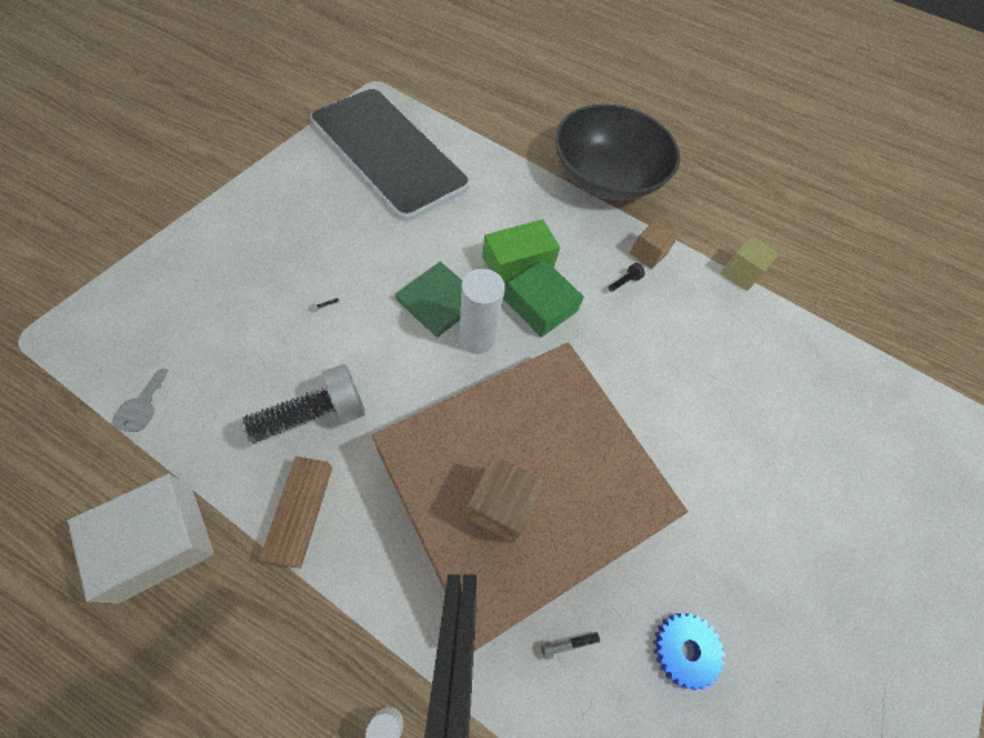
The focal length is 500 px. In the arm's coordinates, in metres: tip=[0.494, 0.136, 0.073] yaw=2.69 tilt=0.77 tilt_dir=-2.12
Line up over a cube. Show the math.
Cube: pixel (503, 498)
Where the gripper would land if lowered vertically: (453, 603)
Offset right in the image ≈ 0.023 m
Offset up in the image ≈ 0.049 m
Image right, in the arm's axes = (cos(yaw), sin(yaw)) = (cos(2.69), sin(2.69)) = (-0.900, 0.436)
Image up, in the arm's axes = (-sin(yaw), cos(yaw)) = (-0.436, -0.900)
Move = offset right × image right + offset up × image up = 0.023 × (-0.900, 0.436) + 0.049 × (-0.436, -0.900) = (-0.042, -0.034) m
New position = tip + move = (0.494, 0.136) + (-0.042, -0.034) = (0.452, 0.102) m
Distance to move = √((-0.042)² + (-0.034)²) = 0.054 m
Lined up before the move (within 0.02 m)? 0.054 ≥ 0.02, so no
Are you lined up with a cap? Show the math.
Cap: pixel (385, 724)
Where the gripper would land if lowered vertically: (453, 603)
Offset right in the image ≈ -0.031 m
Offset up in the image ≈ -0.055 m
Image right, in the arm's axes = (cos(yaw), sin(yaw)) = (cos(2.69), sin(2.69)) = (-0.900, 0.436)
Image up, in the arm's axes = (-sin(yaw), cos(yaw)) = (-0.436, -0.900)
Move = offset right × image right + offset up × image up = -0.031 × (-0.900, 0.436) + (-0.055) × (-0.436, -0.900) = (0.052, 0.036) m
New position = tip + move = (0.494, 0.136) + (0.052, 0.036) = (0.546, 0.172) m
Distance to move = √(0.052² + 0.036²) = 0.063 m
Lined up (within 0.02 m)? 0.063 ≥ 0.02, so no
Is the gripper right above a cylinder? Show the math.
Cylinder: pixel (480, 309)
Where the gripper would land if lowered vertically: (453, 603)
Offset right in the image ≈ 0.010 m
Offset up in the image ≈ 0.173 m
Image right, in the arm's axes = (cos(yaw), sin(yaw)) = (cos(2.69), sin(2.69)) = (-0.900, 0.436)
Image up, in the arm's axes = (-sin(yaw), cos(yaw)) = (-0.436, -0.900)
Move = offset right × image right + offset up × image up = 0.010 × (-0.900, 0.436) + 0.173 × (-0.436, -0.900) = (-0.084, -0.151) m
New position = tip + move = (0.494, 0.136) + (-0.084, -0.151) = (0.410, -0.015) m
Distance to move = √((-0.084)² + (-0.151)²) = 0.173 m
Lined up (within 0.02 m)? 0.173 ≥ 0.02, so no
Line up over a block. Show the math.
Block: pixel (297, 512)
Where the gripper would land if lowered vertically: (453, 603)
Offset right in the image ≈ -0.096 m
Offset up in the image ≈ 0.049 m
Image right, in the arm's axes = (cos(yaw), sin(yaw)) = (cos(2.69), sin(2.69)) = (-0.900, 0.436)
Image up, in the arm's axes = (-sin(yaw), cos(yaw)) = (-0.436, -0.900)
Move = offset right × image right + offset up × image up = -0.096 × (-0.900, 0.436) + 0.049 × (-0.436, -0.900) = (0.065, -0.086) m
New position = tip + move = (0.494, 0.136) + (0.065, -0.086) = (0.559, 0.050) m
Distance to move = √(0.065² + (-0.086)²) = 0.108 m
Lined up before the move (within 0.02 m)? 0.108 ≥ 0.02, so no
